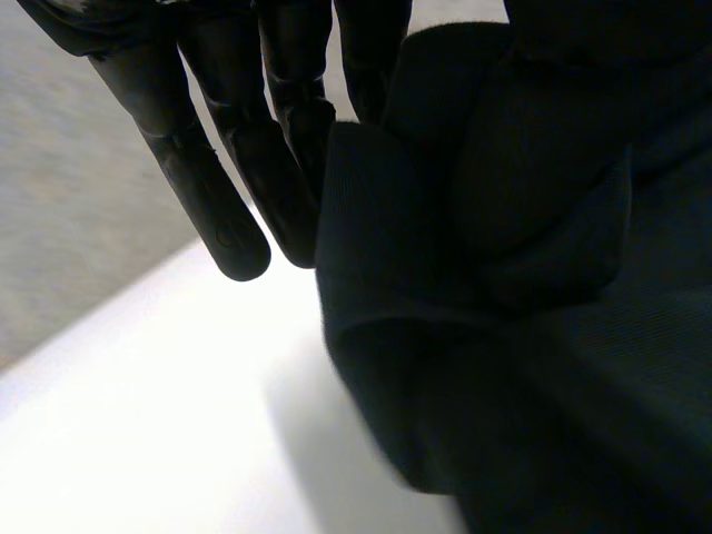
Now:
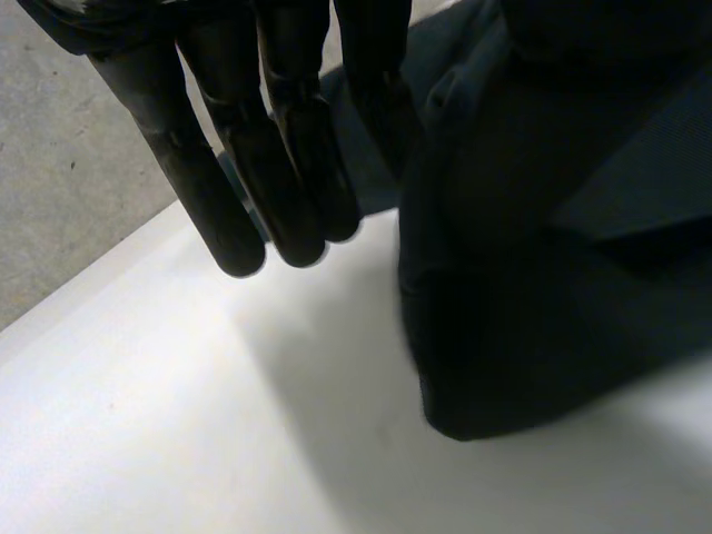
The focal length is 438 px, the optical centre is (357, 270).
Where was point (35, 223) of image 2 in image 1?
[110, 228]
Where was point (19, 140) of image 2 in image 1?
[105, 152]
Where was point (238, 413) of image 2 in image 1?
[337, 431]
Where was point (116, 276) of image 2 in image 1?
[190, 286]
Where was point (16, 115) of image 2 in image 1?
[104, 129]
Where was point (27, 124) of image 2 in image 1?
[113, 138]
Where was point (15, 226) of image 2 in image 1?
[92, 230]
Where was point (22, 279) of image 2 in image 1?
[94, 279]
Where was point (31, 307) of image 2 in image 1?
[100, 306]
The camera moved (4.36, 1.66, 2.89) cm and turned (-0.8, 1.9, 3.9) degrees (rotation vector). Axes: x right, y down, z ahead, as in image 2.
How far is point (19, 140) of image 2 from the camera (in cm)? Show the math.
Match in image 1: (105, 152)
Lens distortion: small
With the camera's turn undone = (105, 152) rotated by (0.8, -1.9, -3.9) degrees = (76, 161)
Parallax in x = 76 - 19 = 57 px
Pixels from centre = 76 - 357 = -281 px
Depth = (focal length × move right - pixels from centre × move ahead) / parallax = (438 × 4.36 - (-281) × 2.89) / 57 = (1909.68 - (-812.09)) / 57 = 2721.77 / 57 = 47.8 cm
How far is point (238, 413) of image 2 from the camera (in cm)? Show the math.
Match in image 1: (337, 431)
Lens distortion: small
With the camera's turn undone = (337, 431) rotated by (0.8, -1.9, -3.9) degrees = (333, 426)
Parallax in x = 333 - 238 = 95 px
Pixels from centre = 333 - 357 = -24 px
Depth = (focal length × move right - pixels from centre × move ahead) / parallax = (438 × 4.36 - (-24) × 2.89) / 95 = (1909.68 - (-69.36)) / 95 = 1979.04 / 95 = 20.8 cm
